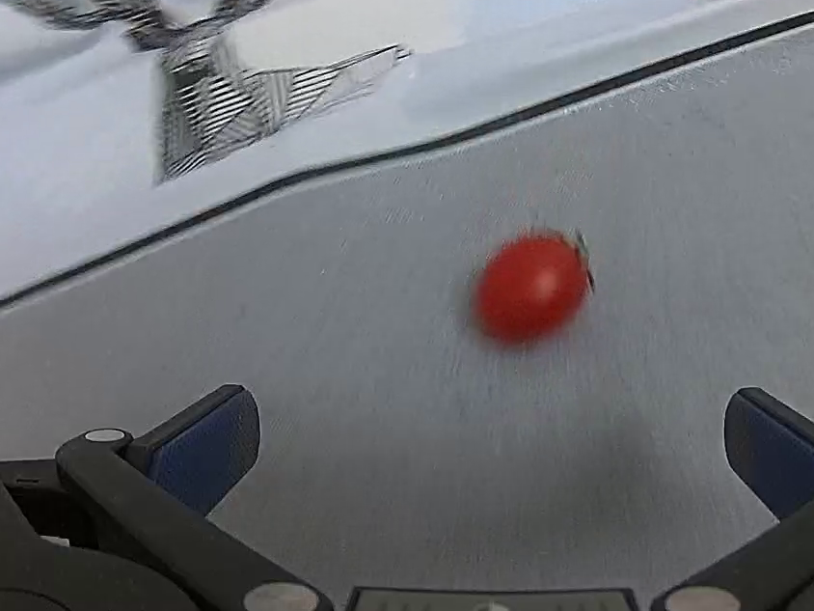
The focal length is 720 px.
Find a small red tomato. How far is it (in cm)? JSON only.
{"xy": [535, 282], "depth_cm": 20.0}
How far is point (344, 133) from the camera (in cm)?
25.7
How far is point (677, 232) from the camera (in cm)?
22.3
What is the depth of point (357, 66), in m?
0.280
